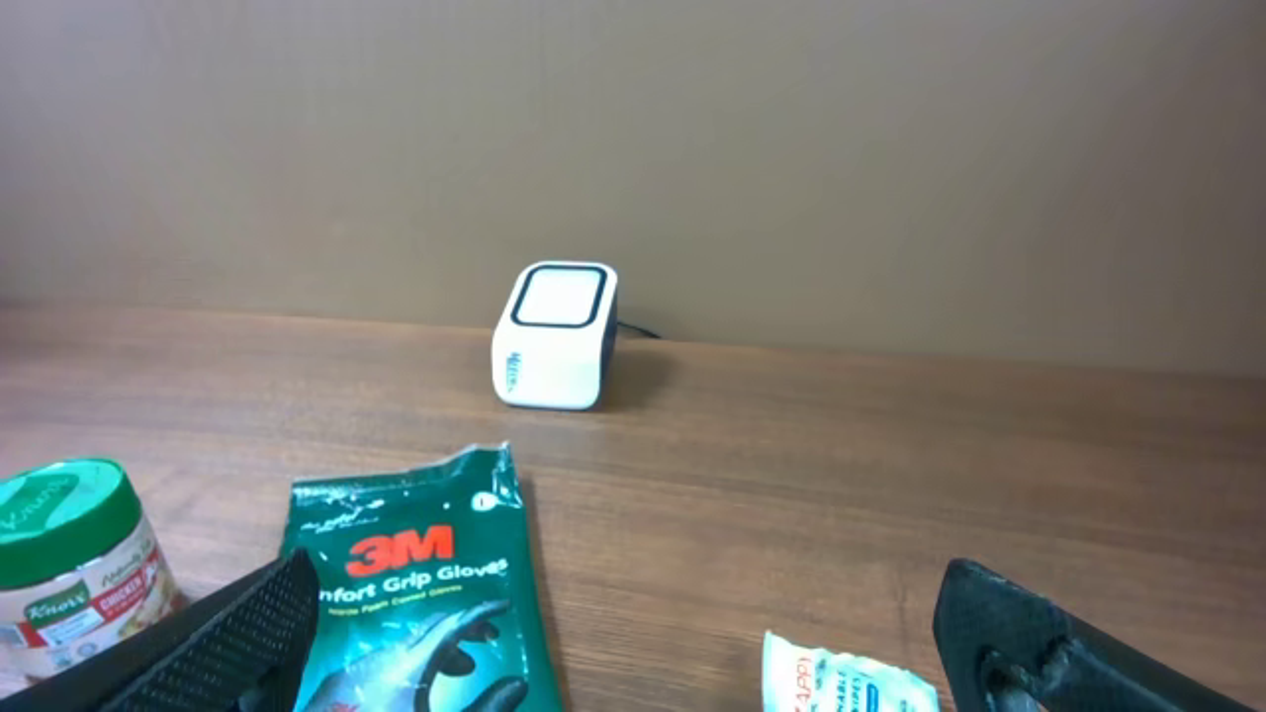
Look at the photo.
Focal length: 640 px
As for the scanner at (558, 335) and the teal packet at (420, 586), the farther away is the scanner.
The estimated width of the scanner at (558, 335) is 0.095 m.
